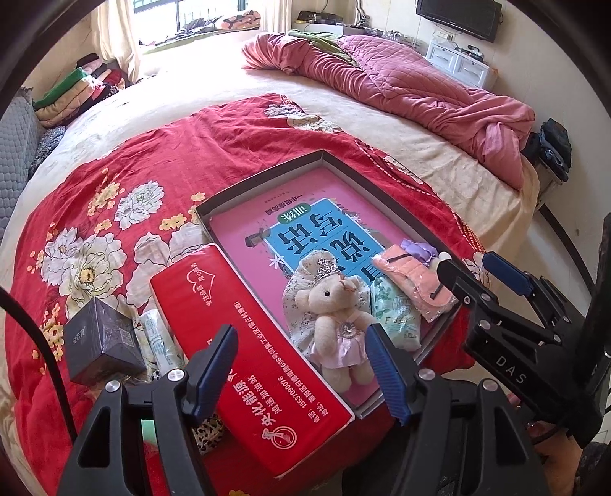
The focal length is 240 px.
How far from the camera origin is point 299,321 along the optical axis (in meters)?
0.227

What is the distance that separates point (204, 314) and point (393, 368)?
129 mm

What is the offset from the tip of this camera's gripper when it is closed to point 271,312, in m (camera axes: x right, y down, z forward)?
(-0.033, 0.013, 0.113)

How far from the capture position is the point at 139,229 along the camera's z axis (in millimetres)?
290

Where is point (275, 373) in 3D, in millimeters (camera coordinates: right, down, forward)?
(-18, 69, 141)

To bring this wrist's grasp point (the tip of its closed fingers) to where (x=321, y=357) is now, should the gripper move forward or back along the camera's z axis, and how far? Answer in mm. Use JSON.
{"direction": "forward", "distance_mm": 48}

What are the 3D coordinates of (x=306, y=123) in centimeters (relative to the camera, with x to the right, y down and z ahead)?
(0.8, -32.9, 46.5)

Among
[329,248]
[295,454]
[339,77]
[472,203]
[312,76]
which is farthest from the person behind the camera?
[312,76]

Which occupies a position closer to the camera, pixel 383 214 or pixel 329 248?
pixel 329 248

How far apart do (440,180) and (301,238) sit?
0.326 meters

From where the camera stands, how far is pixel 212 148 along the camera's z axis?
39.2 centimetres

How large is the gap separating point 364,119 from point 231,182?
405 mm

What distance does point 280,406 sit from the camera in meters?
0.129

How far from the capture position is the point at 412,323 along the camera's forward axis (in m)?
0.213

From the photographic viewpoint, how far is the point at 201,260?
0.178 metres

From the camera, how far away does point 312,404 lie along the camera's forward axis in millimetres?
132

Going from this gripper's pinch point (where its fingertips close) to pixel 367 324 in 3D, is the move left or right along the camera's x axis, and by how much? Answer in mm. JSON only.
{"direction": "right", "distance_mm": 57}

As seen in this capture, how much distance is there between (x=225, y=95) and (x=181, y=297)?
0.723 metres

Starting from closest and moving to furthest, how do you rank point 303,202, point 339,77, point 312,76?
point 303,202, point 339,77, point 312,76

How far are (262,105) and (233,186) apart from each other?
0.373m

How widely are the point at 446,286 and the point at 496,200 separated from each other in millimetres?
448

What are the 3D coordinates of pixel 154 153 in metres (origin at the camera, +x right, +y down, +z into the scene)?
(-0.332, -0.255, 0.402)

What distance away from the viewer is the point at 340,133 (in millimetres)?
446

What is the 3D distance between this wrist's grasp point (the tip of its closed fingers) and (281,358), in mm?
34

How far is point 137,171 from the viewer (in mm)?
370

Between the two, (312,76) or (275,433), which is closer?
(275,433)

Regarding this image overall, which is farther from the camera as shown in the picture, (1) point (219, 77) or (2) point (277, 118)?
(1) point (219, 77)
